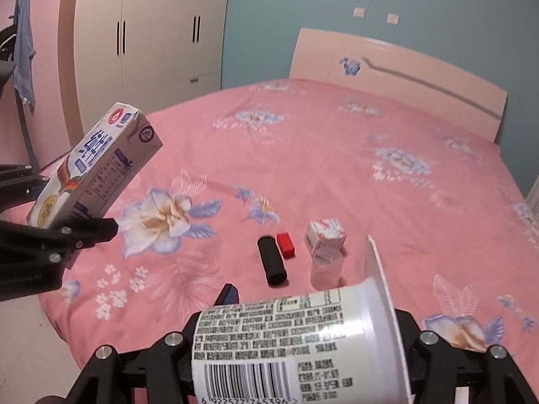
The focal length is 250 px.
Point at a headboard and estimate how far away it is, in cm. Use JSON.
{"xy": [398, 77], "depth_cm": 159.2}
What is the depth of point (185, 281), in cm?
35.7
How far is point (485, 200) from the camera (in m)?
0.72
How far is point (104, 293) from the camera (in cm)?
30.8
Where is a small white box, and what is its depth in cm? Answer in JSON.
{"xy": [326, 236], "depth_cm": 42.0}
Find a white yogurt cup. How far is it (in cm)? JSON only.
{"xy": [299, 357], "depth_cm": 6.7}
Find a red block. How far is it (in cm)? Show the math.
Location: (286, 244)
Endpoints: (281, 232), (290, 258)
Apparent size = √((290 - 281)² + (258 - 232)²) = 28 px
Actual size ≈ 4.9 cm
Distance = focal length · actual size / apparent size = 250 · 4.9 / 28 = 43.8 cm
